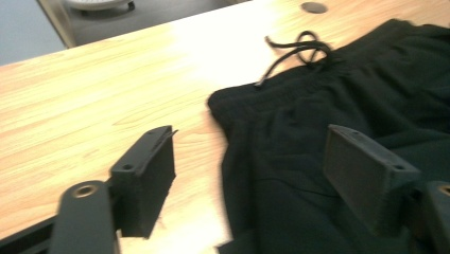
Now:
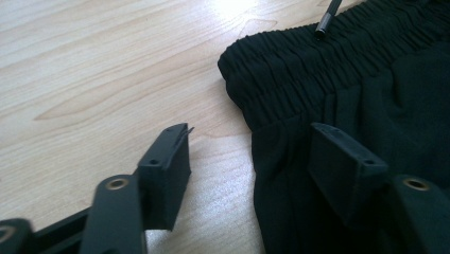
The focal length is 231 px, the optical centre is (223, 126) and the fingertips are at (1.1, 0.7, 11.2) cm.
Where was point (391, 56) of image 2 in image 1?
[293, 97]
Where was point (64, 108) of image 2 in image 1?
[126, 120]
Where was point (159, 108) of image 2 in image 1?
[173, 120]
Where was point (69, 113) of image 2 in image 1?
[129, 122]
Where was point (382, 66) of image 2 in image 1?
[288, 101]
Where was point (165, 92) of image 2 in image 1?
[177, 113]
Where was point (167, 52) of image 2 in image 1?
[178, 94]
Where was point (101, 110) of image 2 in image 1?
[144, 121]
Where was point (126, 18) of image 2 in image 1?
[156, 77]
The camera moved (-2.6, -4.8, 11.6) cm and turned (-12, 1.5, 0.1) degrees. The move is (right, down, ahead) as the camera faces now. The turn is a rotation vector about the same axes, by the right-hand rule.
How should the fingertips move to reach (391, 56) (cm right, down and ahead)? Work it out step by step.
Match in image 1: (293, 97)
Lens distortion: small
With the camera's turn undone = (293, 97) rotated by (12, -1.5, -0.1) degrees = (290, 46)
Disparity in x = 290 − 391 = -101 px
Pixels from centre = 290 − 223 = 67 px
Depth = (focal length × move right − pixels from centre × move ahead) / disparity = (231 × (-2.6) − 67 × 11.6) / (-101) = (-600.6 − 777.2) / (-101) = -1377.8 / (-101) = 13.6 cm
Right of the camera = (x − centre x) × depth / focal length = (391 − 223) × 13.6 / 231 = 9.9 cm
Down from the camera = (y − centre y) × depth / focal length = (56 − 126) × 13.6 / 231 = -4.1 cm
Offset = (right, down, depth) − fingertips = (9.9, -4.1, 13.6) − (1.1, 0.7, 11.2) = (8.8, -4.8, 2.4) cm
Between the fingers? no
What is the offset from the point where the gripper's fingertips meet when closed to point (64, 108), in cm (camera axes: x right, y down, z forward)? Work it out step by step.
Match in image 1: (126, 120)
Lens distortion: small
With the camera's turn undone = (126, 120) rotated by (12, -1.5, -0.1) degrees = (116, 70)
Disparity in x = 116 − 64 = 52 px
Pixels from centre = 116 − 223 = -107 px
Depth = (focal length × move right − pixels from centre × move ahead) / disparity = (231 × (-2.6) − (-107) × 11.6) / 52 = (-600.6 − (-1241.2)) / 52 = 640.6 / 52 = 12.3 cm
Right of the camera = (x − centre x) × depth / focal length = (64 − 223) × 12.3 / 231 = -8.5 cm
Down from the camera = (y − centre y) × depth / focal length = (108 − 126) × 12.3 / 231 = -1.0 cm
Offset = (right, down, depth) − fingertips = (-8.5, -1.0, 12.3) − (1.1, 0.7, 11.2) = (-9.6, -1.7, 1.1) cm
Between the fingers? no
